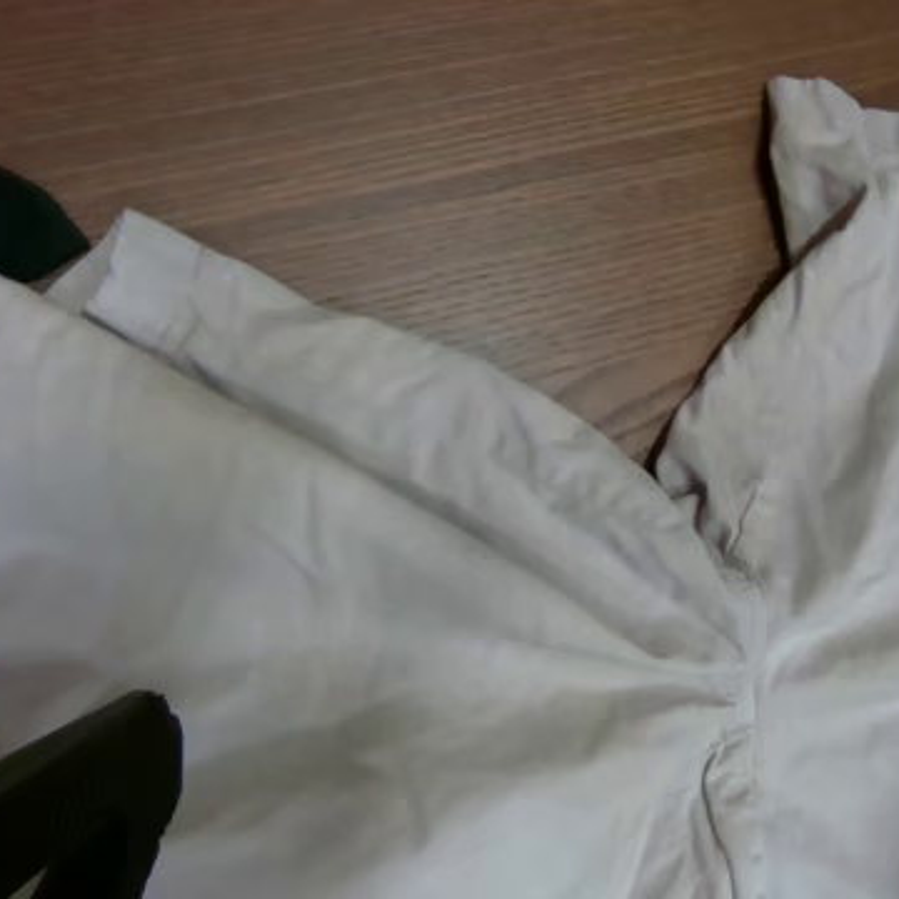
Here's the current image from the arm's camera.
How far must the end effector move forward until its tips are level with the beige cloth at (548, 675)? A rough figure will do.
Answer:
0.17 m.
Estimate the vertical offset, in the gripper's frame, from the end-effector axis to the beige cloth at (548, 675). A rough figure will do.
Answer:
Down: 0.14 m.
